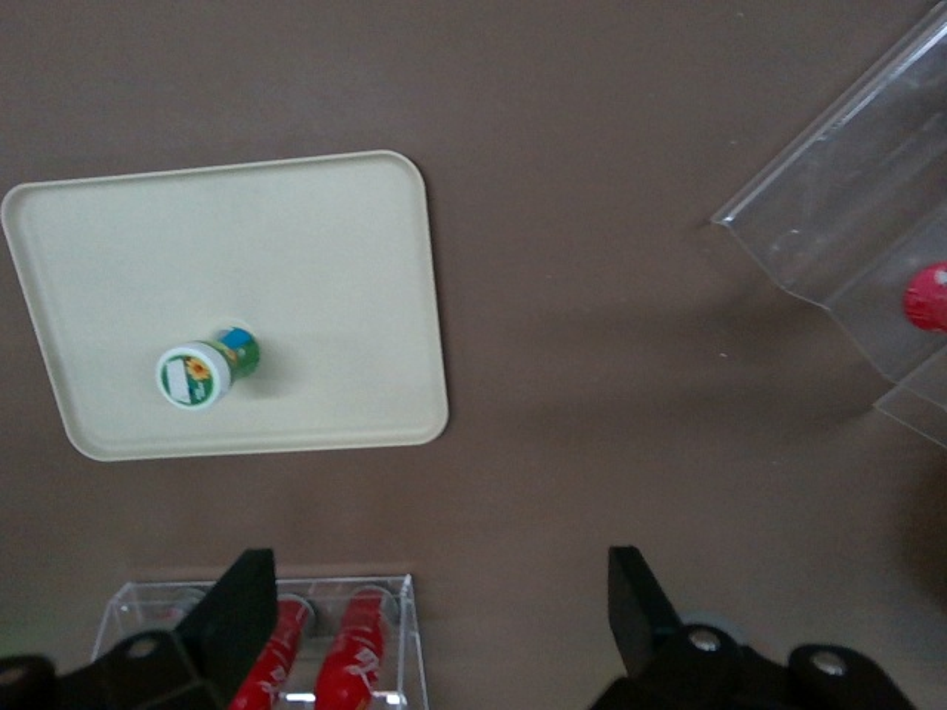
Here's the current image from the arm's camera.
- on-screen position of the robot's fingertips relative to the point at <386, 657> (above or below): above
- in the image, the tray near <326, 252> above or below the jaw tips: above
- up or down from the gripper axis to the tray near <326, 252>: up
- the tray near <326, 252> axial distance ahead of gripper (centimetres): 37
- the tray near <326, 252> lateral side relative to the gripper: left
